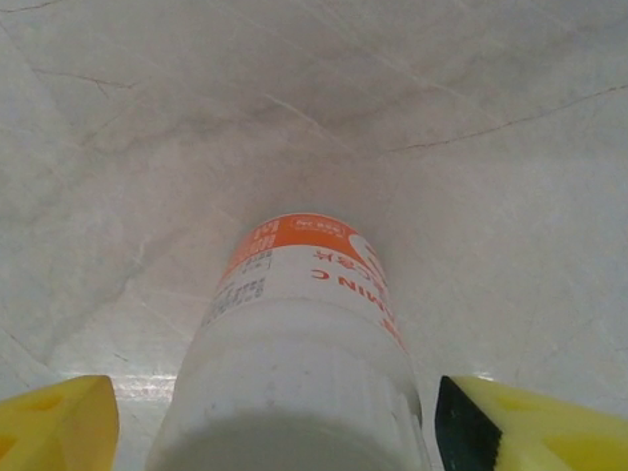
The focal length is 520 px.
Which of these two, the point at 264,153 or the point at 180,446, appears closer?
the point at 180,446

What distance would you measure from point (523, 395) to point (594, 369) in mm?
83

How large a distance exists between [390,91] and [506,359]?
83 millimetres

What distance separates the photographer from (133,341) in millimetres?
156

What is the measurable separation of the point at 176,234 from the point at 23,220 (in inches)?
1.79

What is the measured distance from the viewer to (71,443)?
0.243 ft

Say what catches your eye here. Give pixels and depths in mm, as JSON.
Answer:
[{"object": "bottle", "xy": [302, 390], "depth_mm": 73}]

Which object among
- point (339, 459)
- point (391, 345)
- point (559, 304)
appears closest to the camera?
point (339, 459)

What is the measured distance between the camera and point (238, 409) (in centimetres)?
7.1

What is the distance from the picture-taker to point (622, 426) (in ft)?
0.253

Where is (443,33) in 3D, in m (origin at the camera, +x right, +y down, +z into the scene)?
(0.032, -0.049, 0.128)

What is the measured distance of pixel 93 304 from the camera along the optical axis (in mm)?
152

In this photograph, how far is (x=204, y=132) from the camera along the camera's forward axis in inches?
5.35

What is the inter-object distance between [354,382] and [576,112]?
9.6cm

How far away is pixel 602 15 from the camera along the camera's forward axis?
126mm

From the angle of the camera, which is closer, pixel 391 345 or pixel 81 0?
pixel 391 345

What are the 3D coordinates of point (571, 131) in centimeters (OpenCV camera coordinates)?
(6.4, -2.6, 13.5)

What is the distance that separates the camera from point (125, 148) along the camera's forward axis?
137 millimetres
